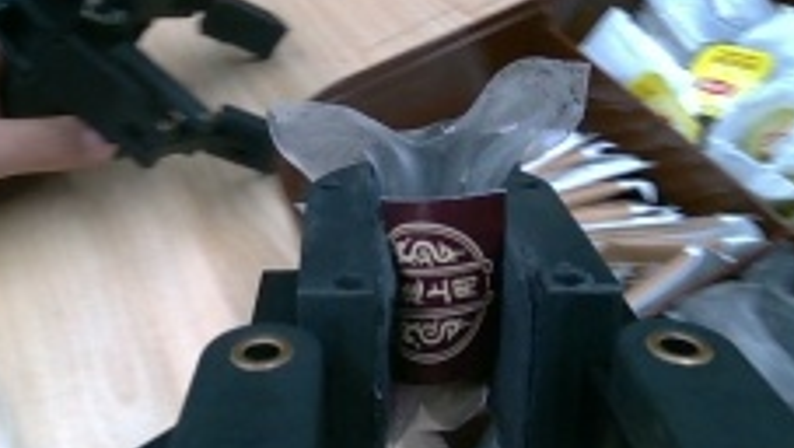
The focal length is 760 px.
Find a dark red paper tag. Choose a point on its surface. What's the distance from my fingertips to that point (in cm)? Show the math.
Where the fingertips would meet: at (419, 215), depth ~ 11.2 cm
Dark red paper tag: at (445, 232), depth ~ 9.0 cm
Forward = object depth - fingertip depth = 9.0 - 11.2 = -2.2 cm
Right of the fingertips ~ 0.1 cm
Down from the fingertips ~ 0.1 cm
Total distance = sqrt(forward**2 + right**2 + down**2) = sqrt((-2.2)**2 + 0.1**2 + 0.1**2) = 2.2 cm
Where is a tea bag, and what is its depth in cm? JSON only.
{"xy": [445, 162], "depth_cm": 10.1}
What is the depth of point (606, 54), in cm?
29.7
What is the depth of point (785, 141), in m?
0.25
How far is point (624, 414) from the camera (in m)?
0.07
